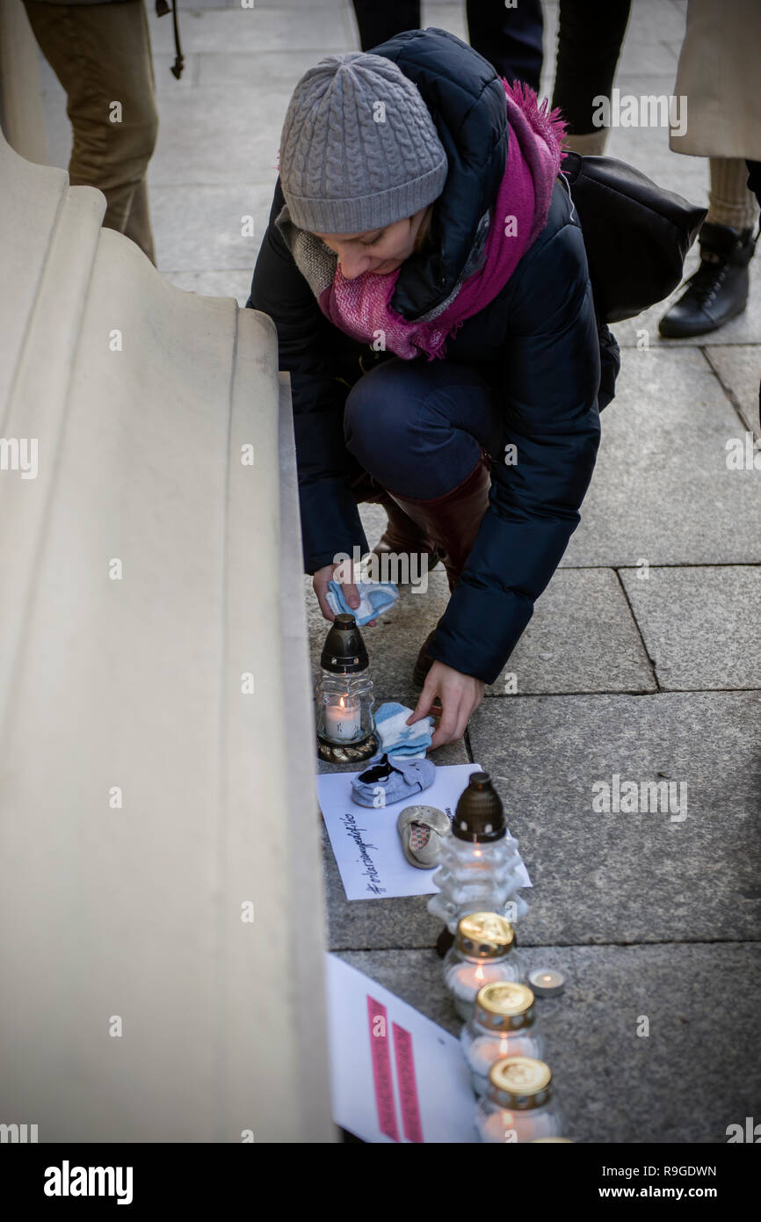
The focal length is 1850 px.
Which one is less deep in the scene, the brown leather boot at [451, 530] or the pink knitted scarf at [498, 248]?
pink knitted scarf
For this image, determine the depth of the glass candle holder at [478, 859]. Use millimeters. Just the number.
2293
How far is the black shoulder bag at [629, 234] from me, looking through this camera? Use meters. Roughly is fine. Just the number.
2.60
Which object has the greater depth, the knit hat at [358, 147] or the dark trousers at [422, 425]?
dark trousers
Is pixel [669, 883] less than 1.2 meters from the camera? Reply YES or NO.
NO
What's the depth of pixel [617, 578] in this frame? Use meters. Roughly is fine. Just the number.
3.11
